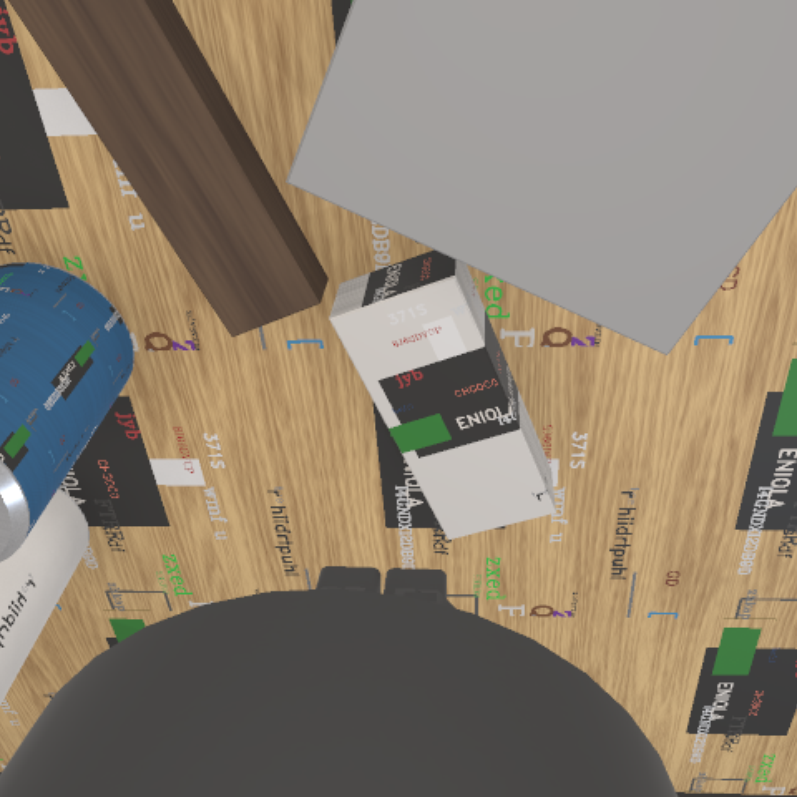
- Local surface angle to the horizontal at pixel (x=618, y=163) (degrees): 0 degrees
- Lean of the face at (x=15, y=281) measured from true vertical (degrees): 0 degrees
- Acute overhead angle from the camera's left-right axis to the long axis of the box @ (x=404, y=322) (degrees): 66 degrees
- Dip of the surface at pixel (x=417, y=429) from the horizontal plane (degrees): 0 degrees
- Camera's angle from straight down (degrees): 35 degrees
